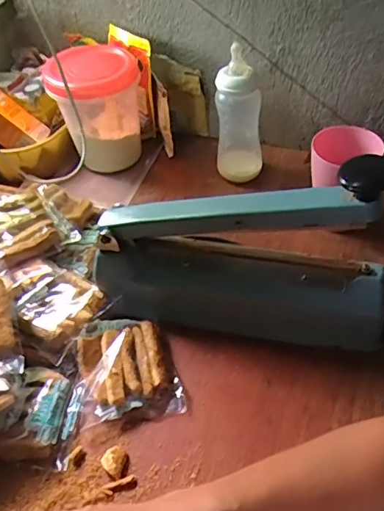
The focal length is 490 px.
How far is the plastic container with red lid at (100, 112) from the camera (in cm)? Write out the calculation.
Edge pixels: (98, 44), (98, 173)
Real span: about 18.0 cm
Span in pixels = 173 - 44 = 129 px
Distance from the camera = focal length * real span / span in pixels = 490 * 18.0 / 129 = 68.4 cm
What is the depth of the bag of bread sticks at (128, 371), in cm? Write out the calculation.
Edge pixels: (79, 374), (178, 375)
Real span: about 9.6 cm
Span in pixels = sqrt((178 - 79)^2 + (375 - 374)^2) = 99 px
Distance from the camera = focal length * real span / span in pixels = 490 * 9.6 / 99 = 47.5 cm
